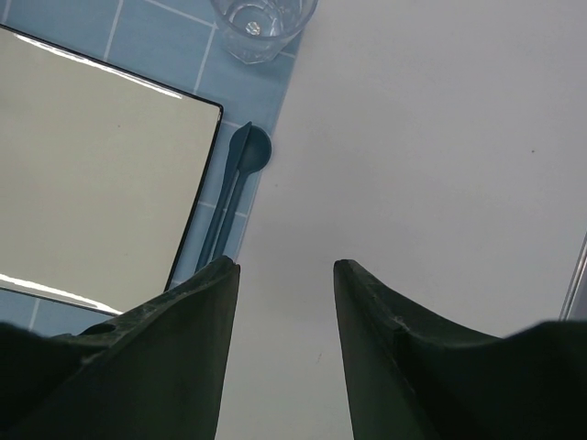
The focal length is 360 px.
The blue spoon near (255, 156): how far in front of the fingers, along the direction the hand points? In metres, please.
0.19 metres.
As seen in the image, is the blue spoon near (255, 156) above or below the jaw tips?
Above.
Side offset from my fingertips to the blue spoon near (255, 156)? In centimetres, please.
3 centimetres left.
